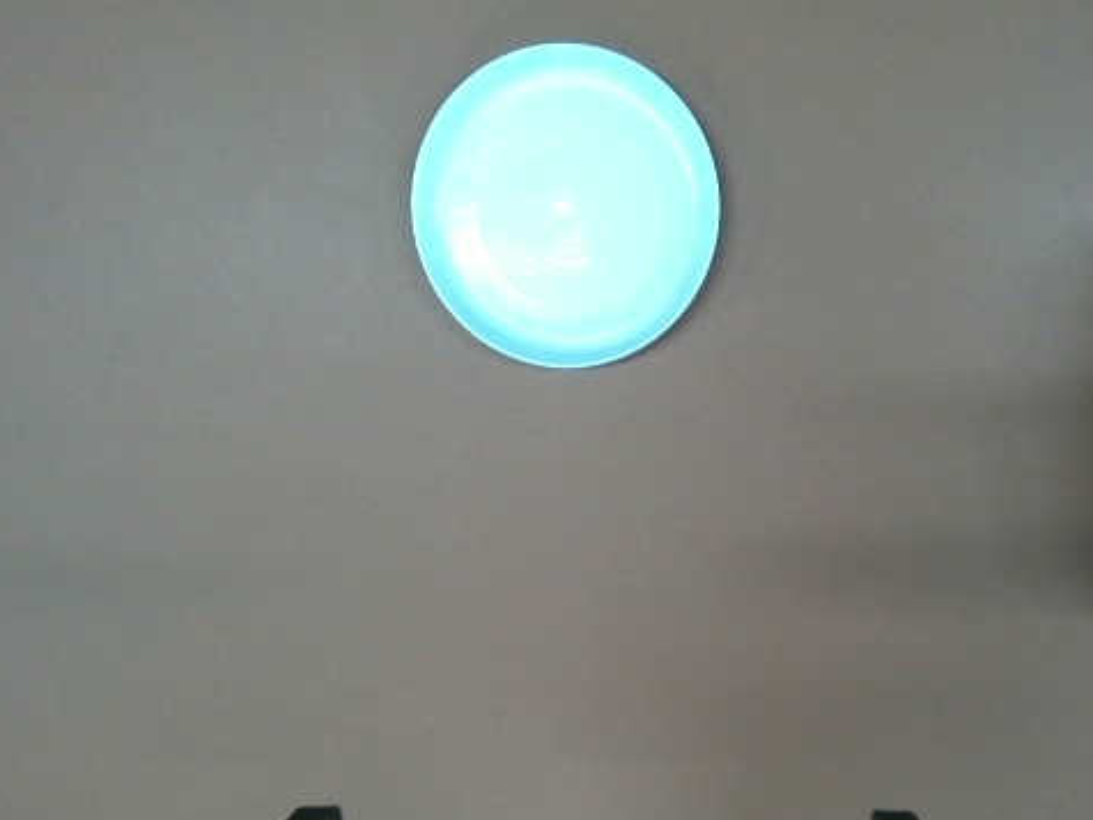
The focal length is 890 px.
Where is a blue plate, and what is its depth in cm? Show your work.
Position in the image: (566, 194)
Endpoints: (566, 44), (566, 366)
Apparent size = 366 - 44 = 322 px
Real size ~ 18.4 cm
Distance = focal length * real size / apparent size = 890 * 18.4 / 322 = 50.9 cm
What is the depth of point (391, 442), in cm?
58.3
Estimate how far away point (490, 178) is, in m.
0.537
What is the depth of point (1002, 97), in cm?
52.2
